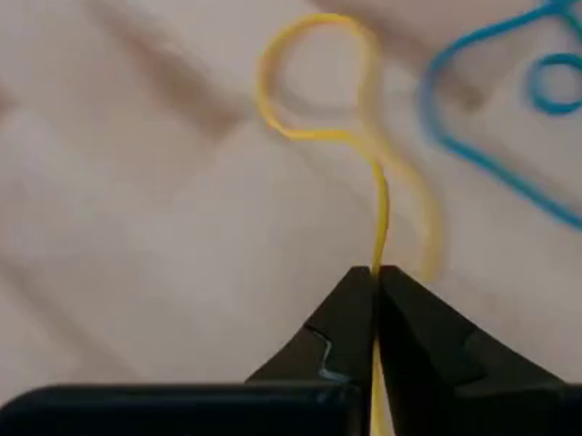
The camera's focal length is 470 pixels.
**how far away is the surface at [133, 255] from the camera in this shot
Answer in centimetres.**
Roughly 14.8 cm.

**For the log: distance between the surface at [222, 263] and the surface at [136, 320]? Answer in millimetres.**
It comes to 30 mm.

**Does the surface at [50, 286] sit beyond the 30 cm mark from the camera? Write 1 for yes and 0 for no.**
0

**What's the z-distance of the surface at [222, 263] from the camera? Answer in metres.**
I'd say 0.144 m.

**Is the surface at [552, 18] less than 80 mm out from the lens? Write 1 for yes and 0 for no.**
0

